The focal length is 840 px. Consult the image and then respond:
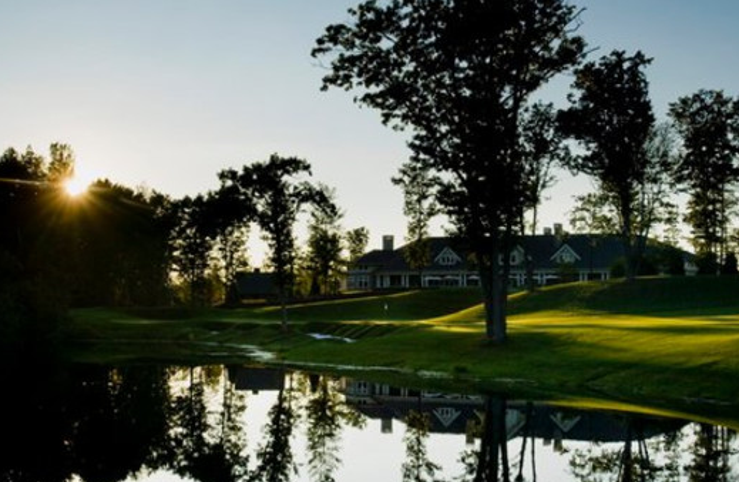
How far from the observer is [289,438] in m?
29.0

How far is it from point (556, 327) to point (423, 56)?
783 inches

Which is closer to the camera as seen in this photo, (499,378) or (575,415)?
(575,415)

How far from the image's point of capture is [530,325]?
57385mm

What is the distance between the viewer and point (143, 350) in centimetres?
7222

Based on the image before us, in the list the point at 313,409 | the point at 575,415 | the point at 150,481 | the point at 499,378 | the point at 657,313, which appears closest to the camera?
the point at 150,481

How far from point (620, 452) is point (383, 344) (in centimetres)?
3483

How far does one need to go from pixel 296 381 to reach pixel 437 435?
66.8ft

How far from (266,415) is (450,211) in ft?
57.1

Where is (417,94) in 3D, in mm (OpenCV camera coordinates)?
(2665, -8015, 46335)

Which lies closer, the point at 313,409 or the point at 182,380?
the point at 313,409

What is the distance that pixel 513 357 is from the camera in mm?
45834

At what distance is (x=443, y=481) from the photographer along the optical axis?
21595mm

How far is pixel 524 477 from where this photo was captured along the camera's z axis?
21514mm

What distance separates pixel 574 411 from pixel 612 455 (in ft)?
26.1

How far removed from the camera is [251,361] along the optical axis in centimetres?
6027

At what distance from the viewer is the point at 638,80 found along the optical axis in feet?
248

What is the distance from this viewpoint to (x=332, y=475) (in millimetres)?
22841

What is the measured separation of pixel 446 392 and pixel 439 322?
115 feet

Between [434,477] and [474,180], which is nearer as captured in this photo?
[434,477]

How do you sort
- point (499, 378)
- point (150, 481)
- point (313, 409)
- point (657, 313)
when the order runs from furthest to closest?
point (657, 313) > point (499, 378) > point (313, 409) > point (150, 481)

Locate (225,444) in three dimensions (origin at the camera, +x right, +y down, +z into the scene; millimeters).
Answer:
(-4842, 6834, 28077)

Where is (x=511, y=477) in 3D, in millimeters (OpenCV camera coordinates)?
(3710, 6142, 21625)
